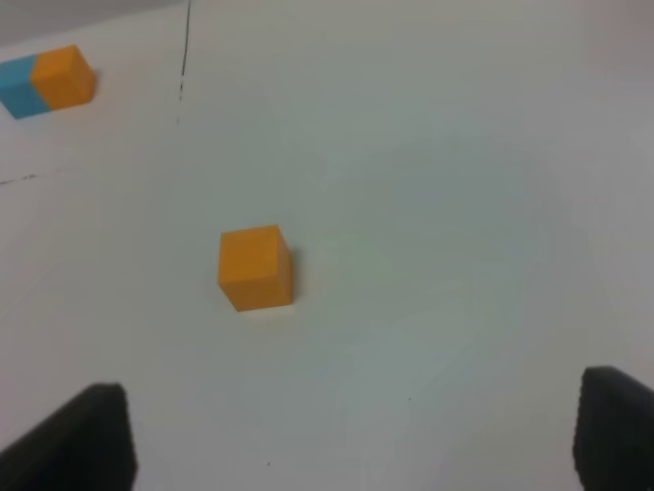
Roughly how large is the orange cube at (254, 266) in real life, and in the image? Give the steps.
Physical size ≈ 4.8 cm
Endpoints: (249, 228), (260, 308)
Apparent size = √((260 − 249)² + (308 − 228)²) = 81 px
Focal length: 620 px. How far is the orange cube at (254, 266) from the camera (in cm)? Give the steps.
Distance = focal length × physical size ÷ apparent size = 620 × 4.8 ÷ 81 = 36.7 cm
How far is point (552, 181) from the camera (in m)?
0.393
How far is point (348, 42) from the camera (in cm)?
51.4
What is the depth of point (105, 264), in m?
0.411
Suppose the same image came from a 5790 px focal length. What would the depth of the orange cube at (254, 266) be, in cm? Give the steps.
Distance = focal length × physical size ÷ apparent size = 5790 × 4.8 ÷ 81 = 343.1 cm
